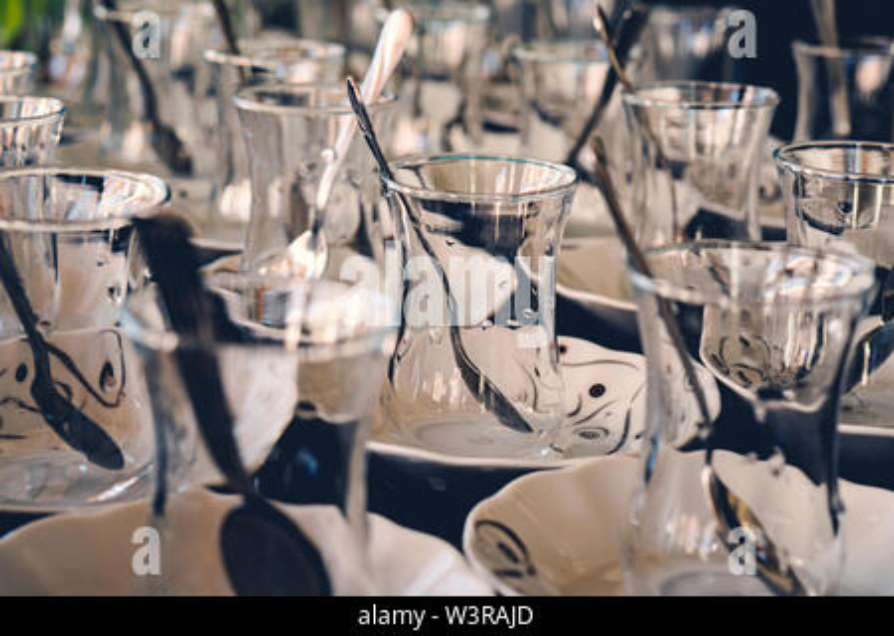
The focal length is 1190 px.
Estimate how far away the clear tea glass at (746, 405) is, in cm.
40.9
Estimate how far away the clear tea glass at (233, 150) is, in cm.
85.0
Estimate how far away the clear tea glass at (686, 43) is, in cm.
112.7
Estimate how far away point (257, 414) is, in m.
0.37
